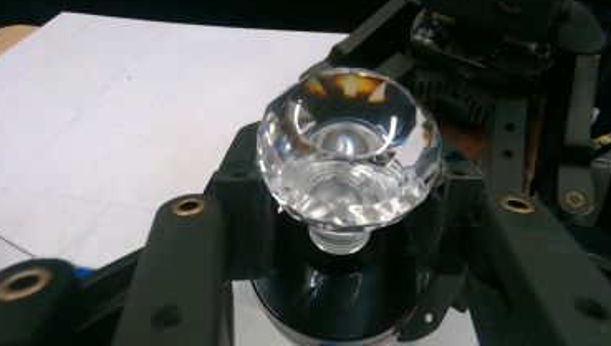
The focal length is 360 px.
Q1. From the camera, how far is the spot at (17,78) (cm)?
A1. 37.3 cm

Q2. Is the spot at (335,318) or the spot at (98,201) the nearer one?
A2. The spot at (335,318)

Q3. Nearer to camera: the spot at (72,53), or the spot at (510,103)?
A3. The spot at (510,103)

Q4. How far does the spot at (33,237) lie from the point of view of this shot (cm)?
A4. 24.1 cm

Q5. Depth to the spot at (315,182), please. [cm]
A5. 7.3 cm

Q6. How far are the spot at (510,103) and the spot at (335,318) from each other (cm)?
A6. 9.3 cm

Q7. Kindly provide the distance between the spot at (98,201) and the spot at (315,182). [cm]
A7. 24.1 cm

